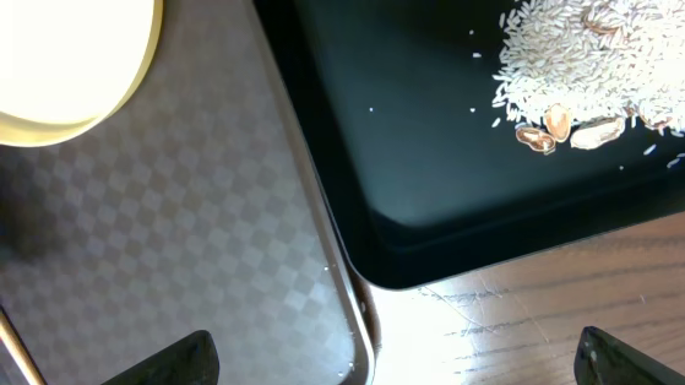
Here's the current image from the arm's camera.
Sideways move to line up with the round yellow plate at 77,43, please. In mm, please. Just the number. Positive means right.
-187
how about the round yellow plate at 77,43, up or down from the tool axis in the gripper cam?
up
How far in the gripper's pointing direction does the round yellow plate at 77,43 lie beyond the fingertips? In mm, please. Just the number.
185
fingertips—the black tray at 454,201 distance? In mm, please. Just the number.
149
